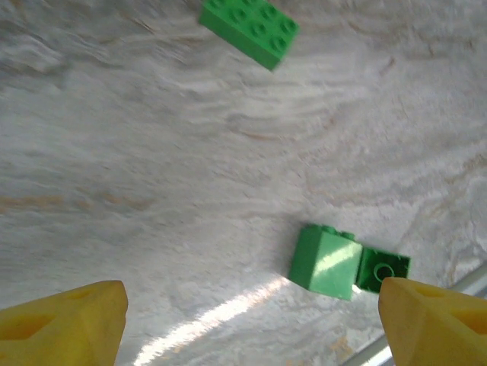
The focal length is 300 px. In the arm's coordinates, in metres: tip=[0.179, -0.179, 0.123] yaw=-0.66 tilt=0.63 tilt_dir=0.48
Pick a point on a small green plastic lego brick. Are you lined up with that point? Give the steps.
Small green plastic lego brick: at (379, 264)
Spot straight below the gripper: (202, 255)
Offset right in the picture ≈ 0.128 m
Offset up in the picture ≈ -0.010 m
Picture right, in the arm's axes = (cos(yaw), sin(yaw)) = (cos(-0.66), sin(-0.66)) = (0.790, -0.613)
Picture up, in the arm's axes = (-sin(yaw), cos(yaw)) = (0.613, 0.790)
Move = offset right × picture right + offset up × picture up = 0.128 × (0.790, -0.613) + (-0.010) × (0.613, 0.790) = (0.095, -0.086) m
Goal = tip + move = (0.179, -0.179) + (0.095, -0.086) = (0.274, -0.265) m
Distance to move = √(0.095² + (-0.086)²) = 0.128 m
Lined up (within 0.02 m)? 0.128 ≥ 0.02, so no
